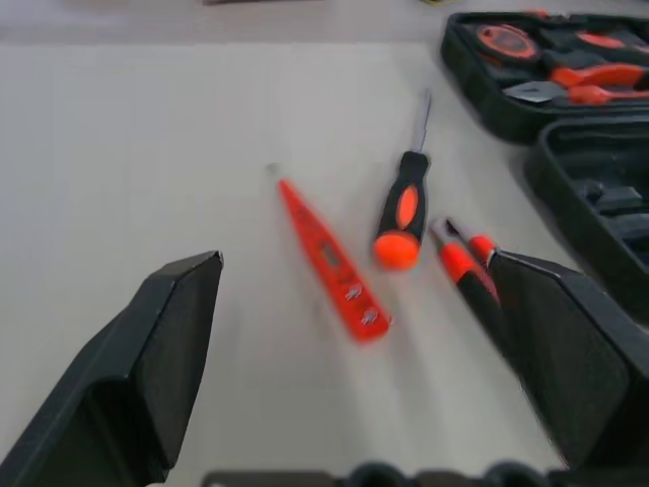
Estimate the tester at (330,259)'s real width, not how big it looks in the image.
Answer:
17 mm
